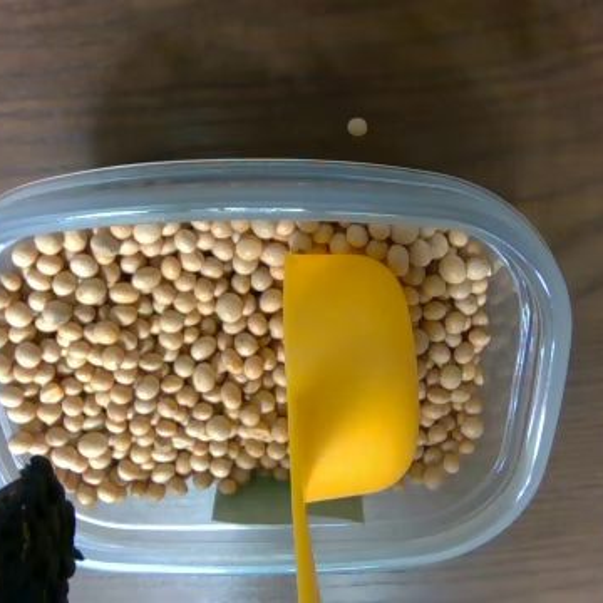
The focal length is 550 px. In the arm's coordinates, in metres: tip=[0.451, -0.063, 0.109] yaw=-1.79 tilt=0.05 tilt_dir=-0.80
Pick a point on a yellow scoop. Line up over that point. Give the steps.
Yellow scoop: pixel (350, 369)
Where the gripper would land: (315, 383)
Offset right in the picture ≈ 0.008 m
Offset up in the picture ≈ 0.003 m
Picture right, in the arm's axes = (cos(yaw), sin(yaw)) = (cos(-1.79), sin(-1.79)) = (-0.217, -0.976)
Picture up, in the arm's axes = (-sin(yaw), cos(yaw)) = (0.976, -0.217)
Move = offset right × picture right + offset up × picture up = 0.008 × (-0.217, -0.976) + 0.003 × (0.976, -0.217) = (0.001, -0.008) m
Goal = tip + move = (0.451, -0.063) + (0.001, -0.008) = (0.452, -0.071) m
Length of the move = √(0.001² + (-0.008)²) = 0.008 m
Lined up to begin with (within 0.02 m)? 0.008 < 0.02, so yes
